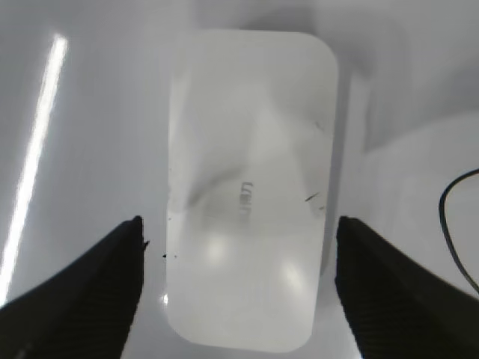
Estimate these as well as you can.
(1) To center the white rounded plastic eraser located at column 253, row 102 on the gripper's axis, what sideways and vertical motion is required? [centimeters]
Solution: Move 0.6 centimeters to the right and 3.9 centimeters up.
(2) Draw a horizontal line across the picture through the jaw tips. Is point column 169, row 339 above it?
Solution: No.
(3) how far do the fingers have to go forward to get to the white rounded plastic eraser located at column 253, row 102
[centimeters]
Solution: 3.1 centimeters ahead.
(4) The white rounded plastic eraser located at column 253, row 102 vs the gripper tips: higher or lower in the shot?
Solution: In the shot, the white rounded plastic eraser located at column 253, row 102 appears higher than the gripper tips.
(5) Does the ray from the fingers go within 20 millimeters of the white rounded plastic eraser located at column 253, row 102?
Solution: no
